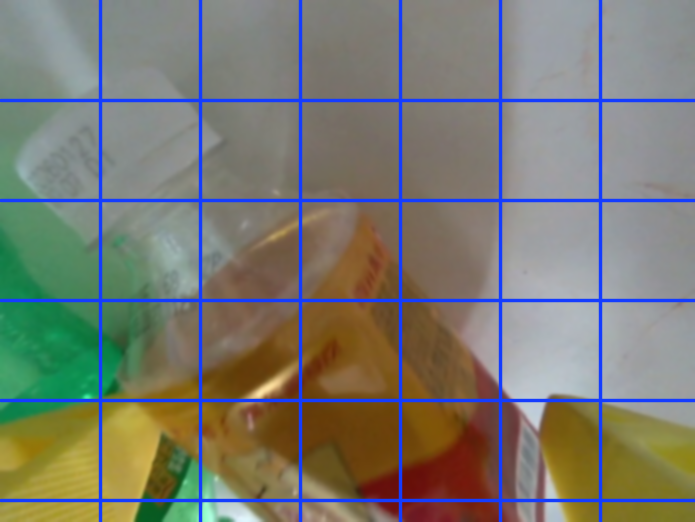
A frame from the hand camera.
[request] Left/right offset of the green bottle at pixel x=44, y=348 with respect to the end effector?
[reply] Something like 0.091 m to the left.
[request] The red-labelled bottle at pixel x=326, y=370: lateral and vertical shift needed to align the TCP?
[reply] Shift it 0.004 m to the left and 0.025 m up.
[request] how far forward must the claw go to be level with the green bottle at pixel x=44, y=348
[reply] Around 0.031 m forward.
